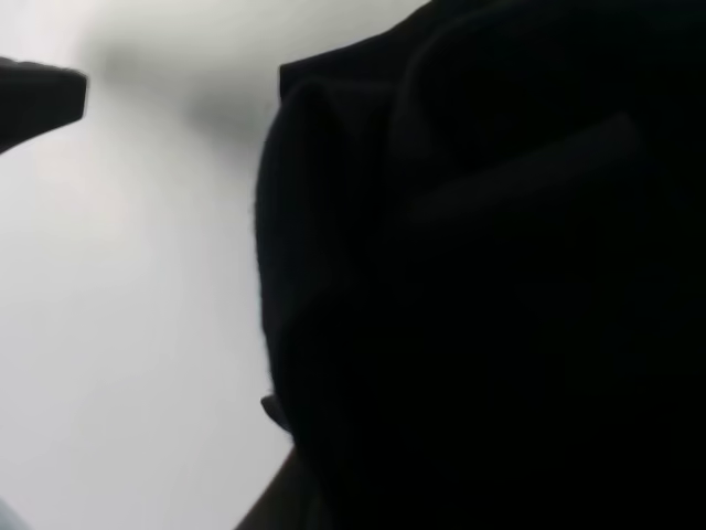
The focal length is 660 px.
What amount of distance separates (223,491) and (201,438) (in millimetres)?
28

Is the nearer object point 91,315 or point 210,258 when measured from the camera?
point 210,258

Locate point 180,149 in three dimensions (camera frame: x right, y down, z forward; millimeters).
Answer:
(-80, -56, 312)

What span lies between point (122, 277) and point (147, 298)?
0.021 meters

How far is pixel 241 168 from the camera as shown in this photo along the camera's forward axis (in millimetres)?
292

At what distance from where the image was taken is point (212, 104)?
0.970 feet

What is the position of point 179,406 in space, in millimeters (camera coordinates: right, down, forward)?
(-88, 70, 343)

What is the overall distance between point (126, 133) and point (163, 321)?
0.096 meters

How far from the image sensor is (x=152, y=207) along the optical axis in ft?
1.083

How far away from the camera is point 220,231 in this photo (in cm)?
30.6

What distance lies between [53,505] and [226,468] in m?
0.173

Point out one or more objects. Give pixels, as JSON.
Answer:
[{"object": "cloth", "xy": [485, 287]}]

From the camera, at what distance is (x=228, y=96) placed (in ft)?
0.949

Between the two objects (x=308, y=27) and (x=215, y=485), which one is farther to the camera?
(x=215, y=485)

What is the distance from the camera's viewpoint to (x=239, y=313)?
0.307 m

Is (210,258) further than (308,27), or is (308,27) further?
(210,258)

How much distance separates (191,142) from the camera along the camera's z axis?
1.007 feet

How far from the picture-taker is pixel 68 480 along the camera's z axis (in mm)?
416
